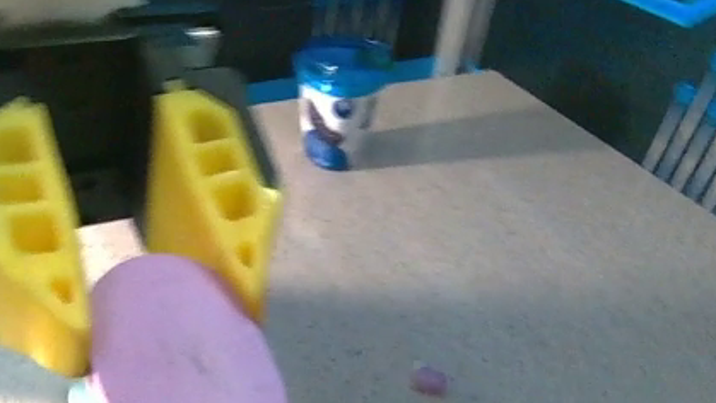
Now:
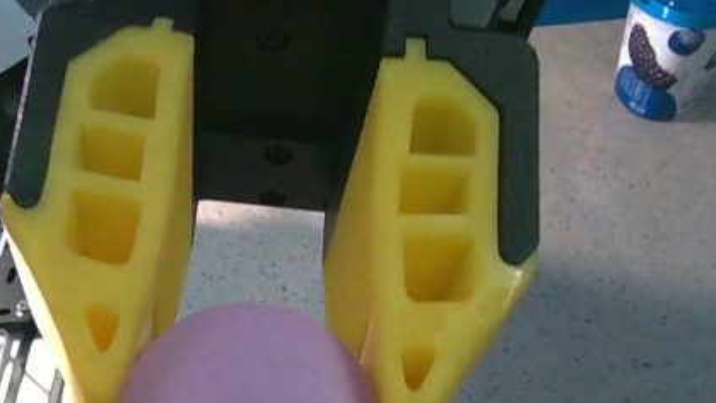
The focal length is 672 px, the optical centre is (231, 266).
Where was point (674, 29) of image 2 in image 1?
[333, 100]
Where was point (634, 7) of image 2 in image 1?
[302, 87]
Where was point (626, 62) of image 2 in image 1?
[306, 128]
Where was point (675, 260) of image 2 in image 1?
[366, 271]
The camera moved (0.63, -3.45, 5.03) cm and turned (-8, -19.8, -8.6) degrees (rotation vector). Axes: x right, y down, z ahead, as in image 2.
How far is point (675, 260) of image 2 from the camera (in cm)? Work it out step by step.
In image 1: (366, 271)
Lens distortion: small
Without the rotation = (366, 271) rotated by (8, 19.8, 8.6) degrees = (644, 213)
Parallax in y = 213 - 260 = -47 px
Pixels from centre = 213 - 266 = -53 px
Depth = (focal length * move down - pixels from centre * move ahead) / parallax = (672 * (-3.45) - (-53) * 5.03) / (-47) = (-2318.4 - (-266.59)) / (-47) = -2051.81 / (-47) = 43.7 cm
